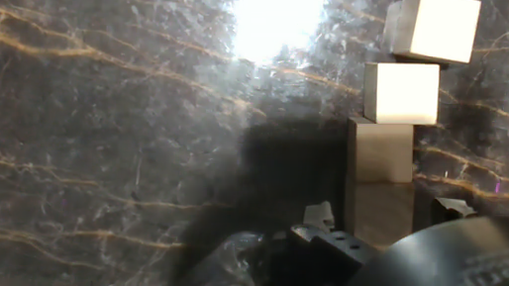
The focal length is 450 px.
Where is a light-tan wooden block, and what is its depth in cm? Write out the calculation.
Location: (380, 142)
Endpoints: (348, 150), (412, 150)
Apparent span = 412 - 348 = 64 px
Physical span ≈ 3.2 cm
Depth = focal length * physical span / apparent span = 450 * 3.2 / 64 = 22.5 cm
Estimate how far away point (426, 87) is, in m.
0.218
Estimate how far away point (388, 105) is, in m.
0.217
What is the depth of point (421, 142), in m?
0.251
